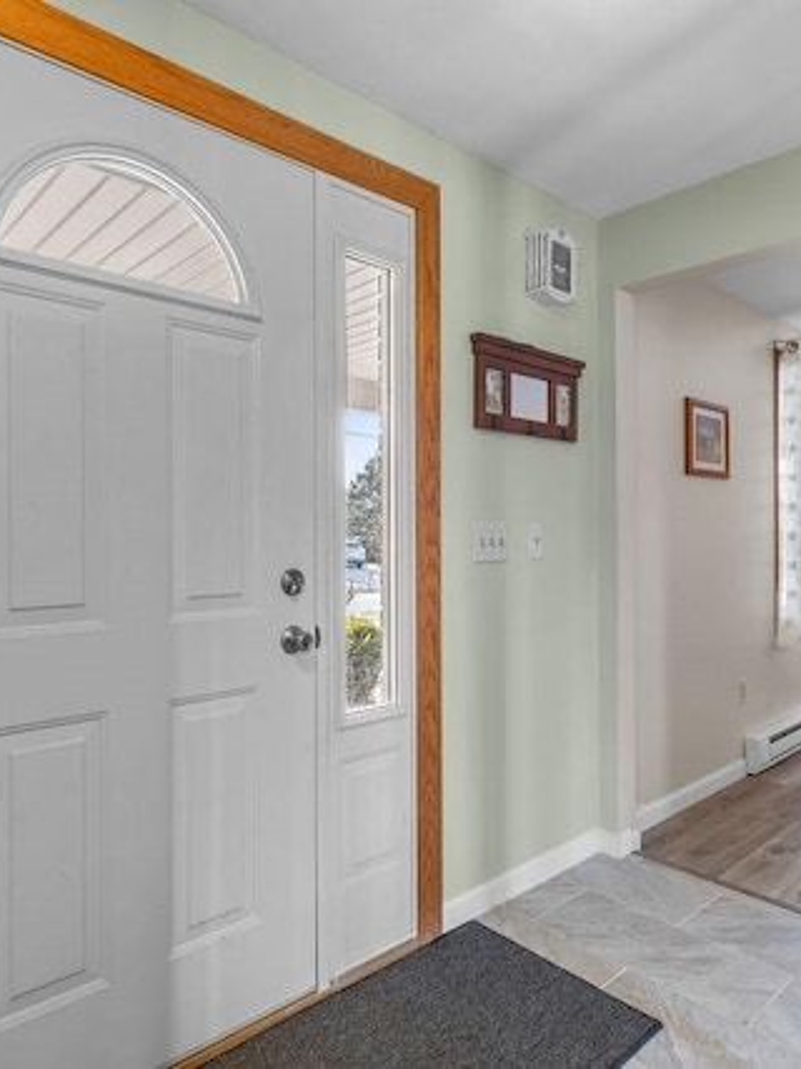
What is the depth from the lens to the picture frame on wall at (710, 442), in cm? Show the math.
Edge pixels: (707, 401), (708, 478)
Actual size parallel to the image plane ≈ 35.3 cm
Apparent size = √((708 - 707)² + (478 - 401)²) = 77 px
Focal length ≈ 730 px
Distance = focal length · actual size / apparent size = 730 · 35.3 / 77 = 334.7 cm
